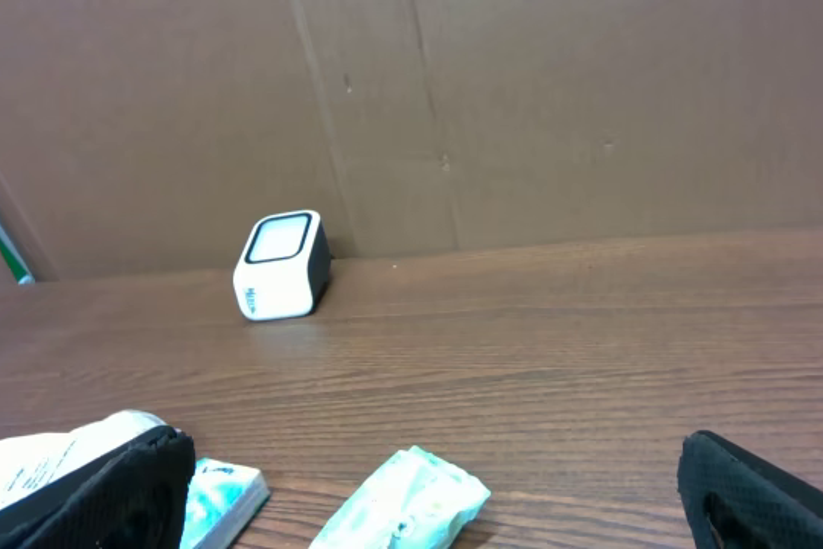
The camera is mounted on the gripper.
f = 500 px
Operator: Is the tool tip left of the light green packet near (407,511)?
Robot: No.
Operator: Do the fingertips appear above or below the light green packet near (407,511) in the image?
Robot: In the image, the fingertips are above the light green packet near (407,511).
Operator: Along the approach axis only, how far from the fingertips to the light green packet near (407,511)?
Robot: Close to 11.6 cm.
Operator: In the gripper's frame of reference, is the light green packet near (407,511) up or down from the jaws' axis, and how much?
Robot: Move 15.6 cm down.
